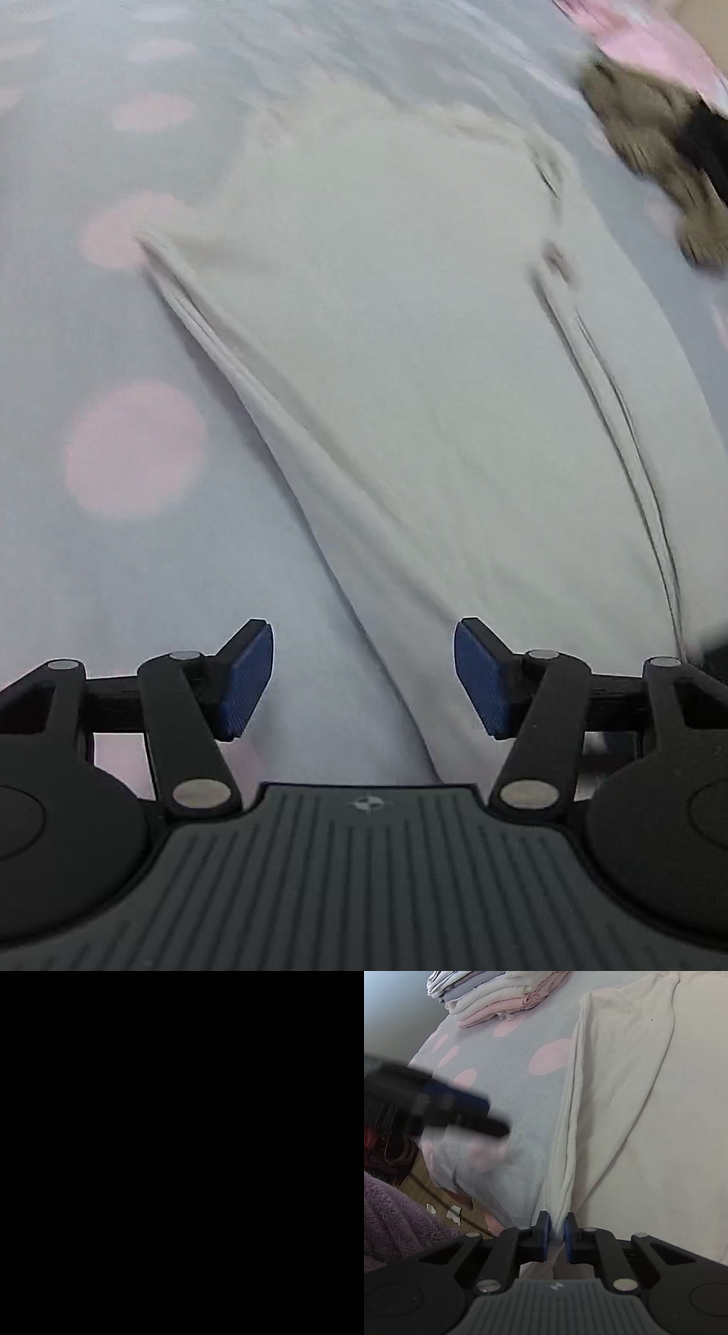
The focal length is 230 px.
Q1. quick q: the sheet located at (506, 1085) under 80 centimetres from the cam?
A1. Yes.

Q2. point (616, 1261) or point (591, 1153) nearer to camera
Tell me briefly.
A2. The nearer one is point (616, 1261).

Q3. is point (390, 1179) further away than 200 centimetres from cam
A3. No.

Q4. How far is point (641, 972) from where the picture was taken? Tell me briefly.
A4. Roughly 30.6 centimetres from the viewpoint.

